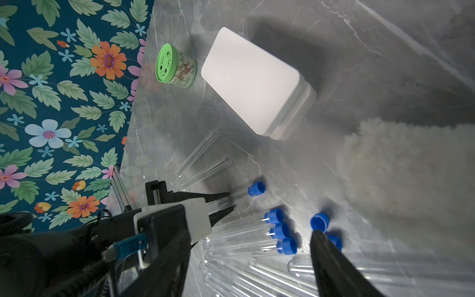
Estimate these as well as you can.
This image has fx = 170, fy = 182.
Input: The white rounded-corner plastic box, length end to end? Roughly is fine.
Output: ~6 in.
Input: Any idea how wide the green-lidded jar is? Roughly is fine.
Output: ~3 in.
Input: For the white rounded-corner plastic box and the bare open-mouthed tube near (213, 134), whose distance to the camera is larger?
Output: The bare open-mouthed tube.
